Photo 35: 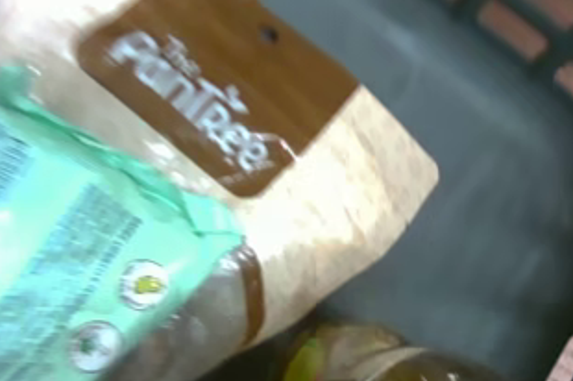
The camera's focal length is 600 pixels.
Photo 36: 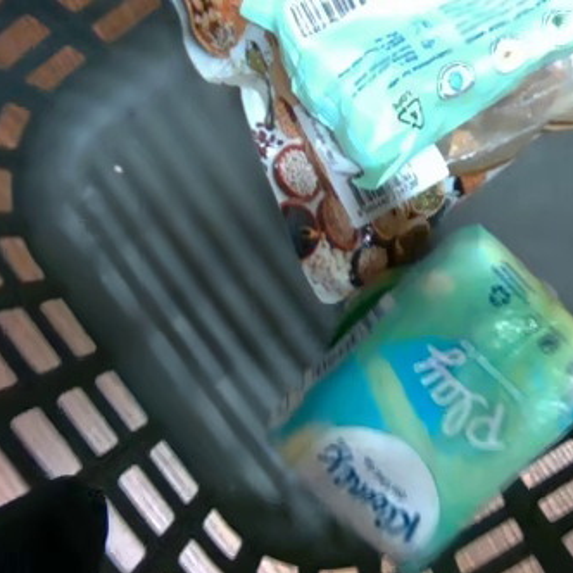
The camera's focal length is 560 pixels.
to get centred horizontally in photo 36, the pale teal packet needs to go left.
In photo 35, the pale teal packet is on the left.
